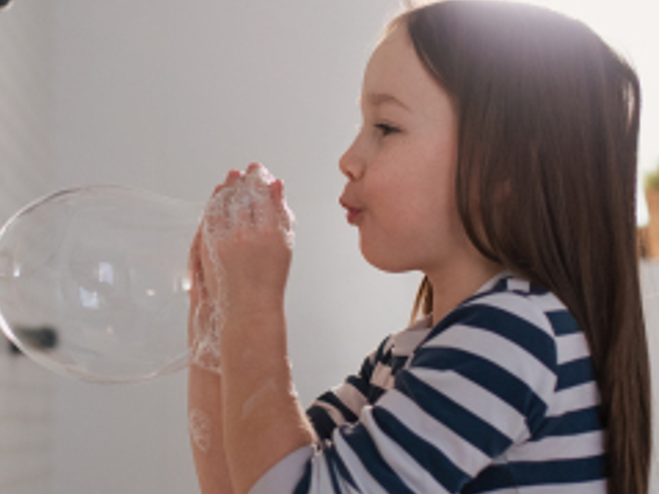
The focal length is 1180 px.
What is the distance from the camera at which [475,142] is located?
852mm

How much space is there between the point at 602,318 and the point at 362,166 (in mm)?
204

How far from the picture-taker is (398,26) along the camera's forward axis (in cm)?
90

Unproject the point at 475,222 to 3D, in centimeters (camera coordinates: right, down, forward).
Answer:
(10, -2, 86)

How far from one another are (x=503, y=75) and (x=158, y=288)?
0.29m

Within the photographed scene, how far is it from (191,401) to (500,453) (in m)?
0.21

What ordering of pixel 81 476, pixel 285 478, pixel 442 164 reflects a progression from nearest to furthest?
pixel 285 478
pixel 442 164
pixel 81 476

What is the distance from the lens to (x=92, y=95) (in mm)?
1962

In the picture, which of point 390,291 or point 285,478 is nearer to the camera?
point 285,478

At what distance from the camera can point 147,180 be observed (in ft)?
6.41

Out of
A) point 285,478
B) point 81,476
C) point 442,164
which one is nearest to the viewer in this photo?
point 285,478

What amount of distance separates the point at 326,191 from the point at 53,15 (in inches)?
21.4

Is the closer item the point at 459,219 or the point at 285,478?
the point at 285,478

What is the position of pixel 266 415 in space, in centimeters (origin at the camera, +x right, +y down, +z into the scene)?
(-4, 10, 73)

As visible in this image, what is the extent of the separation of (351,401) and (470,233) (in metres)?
0.19

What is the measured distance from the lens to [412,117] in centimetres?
86

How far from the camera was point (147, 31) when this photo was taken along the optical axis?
1.98m

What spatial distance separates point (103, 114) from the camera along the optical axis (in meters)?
1.96

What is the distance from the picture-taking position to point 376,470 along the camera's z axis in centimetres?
71

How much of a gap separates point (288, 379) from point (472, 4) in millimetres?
316

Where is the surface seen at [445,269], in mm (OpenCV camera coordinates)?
(86, 17, 906)

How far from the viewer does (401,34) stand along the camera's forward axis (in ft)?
2.93

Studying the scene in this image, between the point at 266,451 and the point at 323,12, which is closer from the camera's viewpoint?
the point at 266,451
